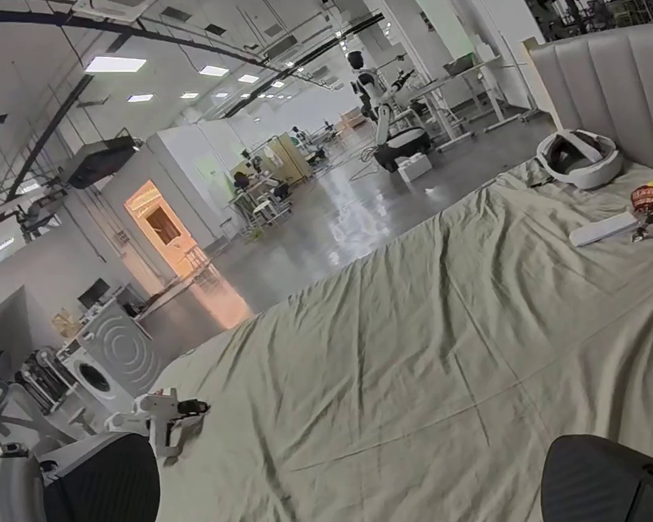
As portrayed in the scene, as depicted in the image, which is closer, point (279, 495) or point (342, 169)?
point (279, 495)

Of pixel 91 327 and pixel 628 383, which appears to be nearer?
pixel 628 383

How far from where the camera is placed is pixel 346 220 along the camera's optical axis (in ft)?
12.304

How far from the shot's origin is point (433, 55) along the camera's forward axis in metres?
4.962

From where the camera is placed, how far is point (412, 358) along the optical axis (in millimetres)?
638

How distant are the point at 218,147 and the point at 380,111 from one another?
16.773 feet

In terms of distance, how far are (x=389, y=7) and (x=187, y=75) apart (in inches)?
181.86

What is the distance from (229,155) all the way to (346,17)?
13.427 ft

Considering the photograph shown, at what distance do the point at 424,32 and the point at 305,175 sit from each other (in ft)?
12.479

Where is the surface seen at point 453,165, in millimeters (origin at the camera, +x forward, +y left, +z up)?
(3174, -1234, 947)

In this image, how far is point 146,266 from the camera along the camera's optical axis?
24.618 ft

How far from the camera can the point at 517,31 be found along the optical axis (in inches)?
87.11

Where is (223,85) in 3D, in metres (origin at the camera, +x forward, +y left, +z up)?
(7.178, 2.415, 4.038)

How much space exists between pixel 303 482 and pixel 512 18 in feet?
10.807

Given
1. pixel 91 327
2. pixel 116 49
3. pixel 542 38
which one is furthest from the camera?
pixel 116 49

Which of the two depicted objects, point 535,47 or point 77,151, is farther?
point 77,151

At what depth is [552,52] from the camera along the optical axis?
0.741 metres

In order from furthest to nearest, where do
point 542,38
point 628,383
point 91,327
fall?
1. point 91,327
2. point 542,38
3. point 628,383

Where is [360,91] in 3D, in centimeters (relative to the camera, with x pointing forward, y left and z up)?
(391.3, -39.6, 207.7)

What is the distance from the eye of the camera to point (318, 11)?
6.525 metres

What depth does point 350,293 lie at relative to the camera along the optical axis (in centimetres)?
102.6

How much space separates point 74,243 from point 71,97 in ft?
13.333

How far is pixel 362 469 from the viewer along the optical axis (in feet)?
1.587
